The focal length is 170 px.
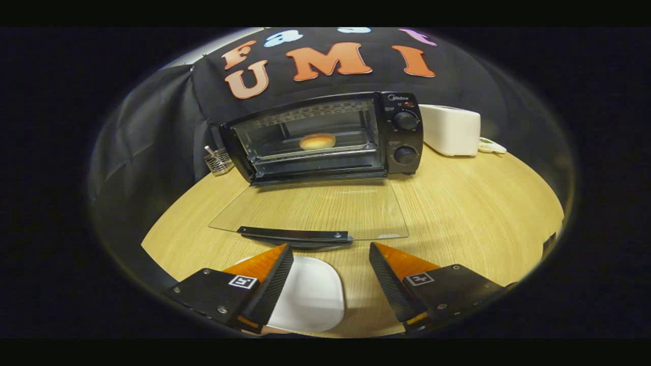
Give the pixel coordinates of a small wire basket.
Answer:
(218, 161)

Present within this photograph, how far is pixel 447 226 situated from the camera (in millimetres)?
186

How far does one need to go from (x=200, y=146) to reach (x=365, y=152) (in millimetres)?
1012

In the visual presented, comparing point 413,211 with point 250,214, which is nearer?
point 413,211

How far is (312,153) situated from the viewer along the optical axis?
1.074 ft

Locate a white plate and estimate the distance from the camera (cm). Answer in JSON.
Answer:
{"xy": [310, 297], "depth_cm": 14.2}

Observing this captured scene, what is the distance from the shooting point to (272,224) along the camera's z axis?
0.260 meters

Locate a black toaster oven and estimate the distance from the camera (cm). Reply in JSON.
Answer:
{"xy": [402, 135], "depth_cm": 23.4}

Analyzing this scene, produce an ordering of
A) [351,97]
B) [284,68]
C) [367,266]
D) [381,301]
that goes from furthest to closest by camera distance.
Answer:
[284,68] → [351,97] → [367,266] → [381,301]

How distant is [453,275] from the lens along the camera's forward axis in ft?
0.215

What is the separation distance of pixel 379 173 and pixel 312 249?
0.188m

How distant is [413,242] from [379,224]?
0.057 m

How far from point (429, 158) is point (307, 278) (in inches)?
15.30

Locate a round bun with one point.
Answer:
(317, 141)

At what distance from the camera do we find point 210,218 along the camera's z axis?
31.5 cm

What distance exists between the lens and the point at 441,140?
32.8 centimetres

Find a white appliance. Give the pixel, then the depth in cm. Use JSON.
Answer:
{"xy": [450, 129], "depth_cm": 28.6}

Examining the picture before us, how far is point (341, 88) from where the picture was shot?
61.6 centimetres

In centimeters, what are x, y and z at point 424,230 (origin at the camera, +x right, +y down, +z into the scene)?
(12.7, 6.2, 19.3)

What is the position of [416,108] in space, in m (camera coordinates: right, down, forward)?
(0.133, -0.143, 0.201)

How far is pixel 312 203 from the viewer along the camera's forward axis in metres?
0.294
